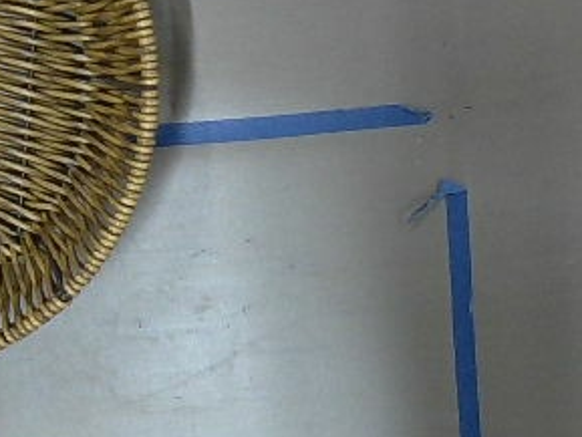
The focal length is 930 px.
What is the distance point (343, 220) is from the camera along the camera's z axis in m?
0.419

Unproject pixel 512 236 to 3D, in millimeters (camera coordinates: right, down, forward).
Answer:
(100, 8, 417)

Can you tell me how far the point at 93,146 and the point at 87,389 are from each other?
0.115 metres

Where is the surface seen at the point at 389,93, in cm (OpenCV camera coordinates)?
(4.3, -5.5, 40.8)

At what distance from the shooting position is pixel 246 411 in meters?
0.438

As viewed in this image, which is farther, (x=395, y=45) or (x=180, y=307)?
(x=180, y=307)

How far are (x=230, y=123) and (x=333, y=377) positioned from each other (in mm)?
126

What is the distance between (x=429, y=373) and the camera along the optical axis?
1.413ft

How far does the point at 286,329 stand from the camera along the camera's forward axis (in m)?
0.430

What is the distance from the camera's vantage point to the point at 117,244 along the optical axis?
42.6 centimetres

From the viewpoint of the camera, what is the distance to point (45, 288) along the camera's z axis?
39.9 centimetres

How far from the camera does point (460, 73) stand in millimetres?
405

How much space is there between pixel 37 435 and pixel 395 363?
0.559 feet

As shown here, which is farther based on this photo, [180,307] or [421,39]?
[180,307]

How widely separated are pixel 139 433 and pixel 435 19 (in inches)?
9.18

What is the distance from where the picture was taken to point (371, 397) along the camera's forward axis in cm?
43.4

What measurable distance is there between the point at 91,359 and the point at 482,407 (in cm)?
18.3

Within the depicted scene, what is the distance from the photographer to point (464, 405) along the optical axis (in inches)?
17.05

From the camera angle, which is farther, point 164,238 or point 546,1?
point 164,238

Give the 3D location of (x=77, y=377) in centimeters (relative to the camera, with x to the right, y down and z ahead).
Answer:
(-9.8, 7.3, 43.8)
